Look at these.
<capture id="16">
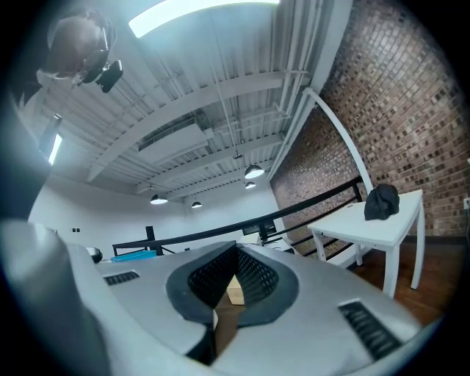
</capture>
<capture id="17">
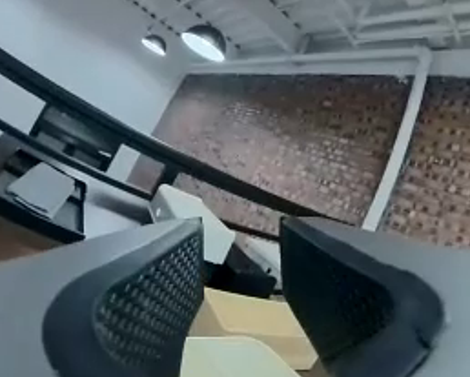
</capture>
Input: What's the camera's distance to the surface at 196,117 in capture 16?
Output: 1.81 m
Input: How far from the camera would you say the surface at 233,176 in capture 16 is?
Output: 4.88 m
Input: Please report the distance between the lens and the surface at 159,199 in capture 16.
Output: 2.78 m
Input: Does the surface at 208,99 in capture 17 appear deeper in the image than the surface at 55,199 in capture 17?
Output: yes
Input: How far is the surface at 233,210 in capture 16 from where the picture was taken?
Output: 5.28 m
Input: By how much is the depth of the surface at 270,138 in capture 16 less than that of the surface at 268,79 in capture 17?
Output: 0.57 m
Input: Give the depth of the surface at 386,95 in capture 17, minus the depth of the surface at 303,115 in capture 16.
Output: 0.39 m
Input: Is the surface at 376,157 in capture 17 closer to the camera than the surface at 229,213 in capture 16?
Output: yes
